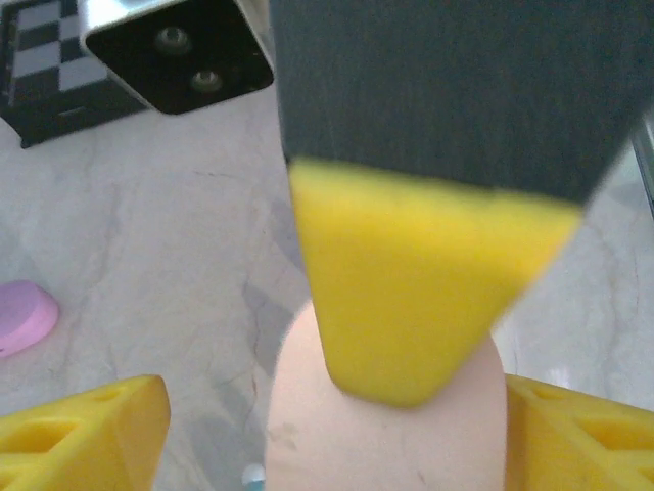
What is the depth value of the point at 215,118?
0.356 metres

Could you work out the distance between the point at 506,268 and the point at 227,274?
0.242 metres

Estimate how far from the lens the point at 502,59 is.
0.040 metres

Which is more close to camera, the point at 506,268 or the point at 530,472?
the point at 506,268

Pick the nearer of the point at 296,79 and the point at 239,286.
the point at 296,79

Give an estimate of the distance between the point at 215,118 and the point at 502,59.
0.348 metres

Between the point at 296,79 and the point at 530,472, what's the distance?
0.075 metres

